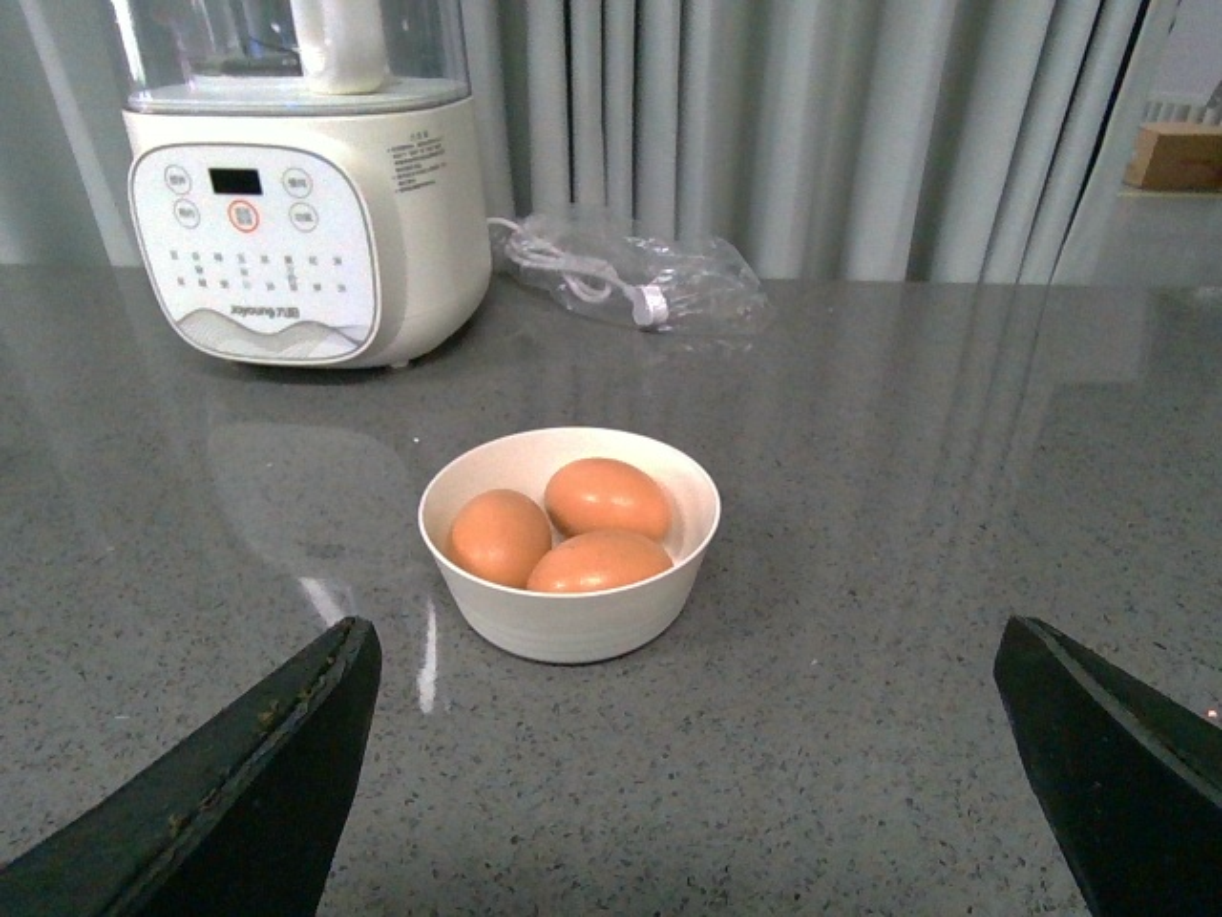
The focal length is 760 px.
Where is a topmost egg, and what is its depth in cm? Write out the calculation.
Pixel: (592, 495)
Edge pixels: (544, 494), (668, 501)
Size in the image = √((668 − 544)² + (501 − 494)²) = 124 px
Real size ≈ 5.5 cm
Distance = focal length × real size / size in the image = 760 × 5.5 / 124 = 33.7 cm
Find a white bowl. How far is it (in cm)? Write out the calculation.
Pixel: (587, 625)
Edge pixels: (428, 545), (707, 545)
Size in the image = 707 − 428 = 279 px
Real size ≈ 10.9 cm
Distance = focal length × real size / size in the image = 760 × 10.9 / 279 = 29.7 cm
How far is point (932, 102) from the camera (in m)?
0.639
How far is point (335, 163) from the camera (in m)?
0.424
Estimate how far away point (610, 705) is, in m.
0.272
